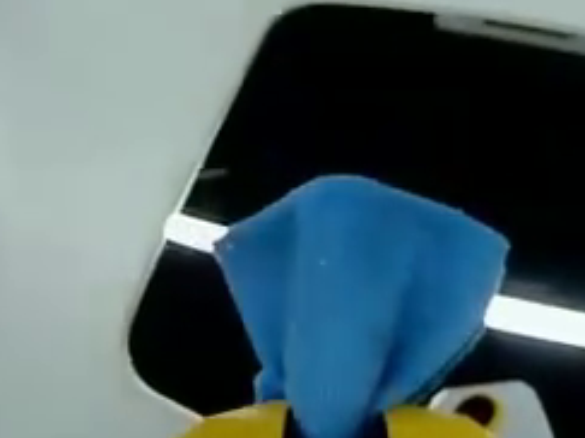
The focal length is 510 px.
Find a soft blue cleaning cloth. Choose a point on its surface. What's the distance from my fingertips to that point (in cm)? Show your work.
Where the fingertips would meet: at (352, 387), depth ≈ 12.8 cm
Soft blue cleaning cloth: at (364, 282), depth ≈ 10.9 cm
Forward = object depth − fingertip depth = 10.9 − 12.8 = -1.9 cm
Right of the fingertips ≈ 0.0 cm
Down from the fingertips ≈ -3.3 cm
Distance = √(forward² + right² + down²) = √((-1.9)² + 0.0² + (-3.3)²) = 3.8 cm
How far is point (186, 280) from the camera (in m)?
0.17
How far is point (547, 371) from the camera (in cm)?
11.8
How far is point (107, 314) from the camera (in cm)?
17.3
